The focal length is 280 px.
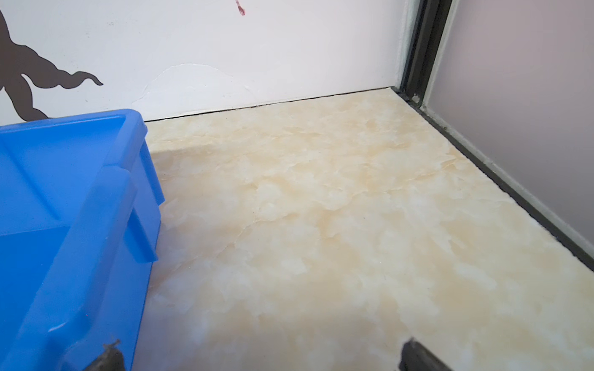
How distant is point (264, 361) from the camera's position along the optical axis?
0.554ft

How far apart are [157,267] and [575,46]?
1.350 ft

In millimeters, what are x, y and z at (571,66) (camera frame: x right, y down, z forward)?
(249, -101, 300)

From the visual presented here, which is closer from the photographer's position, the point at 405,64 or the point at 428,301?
the point at 428,301

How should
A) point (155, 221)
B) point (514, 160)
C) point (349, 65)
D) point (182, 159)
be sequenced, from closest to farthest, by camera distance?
point (155, 221) → point (182, 159) → point (514, 160) → point (349, 65)

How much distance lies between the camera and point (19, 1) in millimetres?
334

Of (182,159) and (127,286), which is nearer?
(127,286)

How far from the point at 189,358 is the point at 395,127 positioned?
0.325 meters

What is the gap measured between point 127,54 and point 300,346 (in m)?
0.431

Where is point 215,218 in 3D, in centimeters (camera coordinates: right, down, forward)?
(-7.8, 2.9, 25.8)

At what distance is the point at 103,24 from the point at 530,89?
52.5 centimetres

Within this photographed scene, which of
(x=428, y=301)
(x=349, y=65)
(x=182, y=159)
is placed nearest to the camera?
(x=428, y=301)

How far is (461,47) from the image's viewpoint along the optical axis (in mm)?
423

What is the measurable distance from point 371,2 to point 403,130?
19.6 centimetres

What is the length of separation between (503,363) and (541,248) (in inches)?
4.02

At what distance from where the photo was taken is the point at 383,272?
218 mm

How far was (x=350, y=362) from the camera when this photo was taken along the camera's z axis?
0.171 meters

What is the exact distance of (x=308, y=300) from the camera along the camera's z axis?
19.9 cm

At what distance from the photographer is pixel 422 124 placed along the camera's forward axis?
0.378 metres

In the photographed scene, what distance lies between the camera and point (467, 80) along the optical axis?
1.367 ft

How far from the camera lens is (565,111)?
30.8 centimetres

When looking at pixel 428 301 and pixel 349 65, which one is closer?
pixel 428 301

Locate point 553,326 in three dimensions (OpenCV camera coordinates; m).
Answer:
(0.156, 0.082, 0.194)
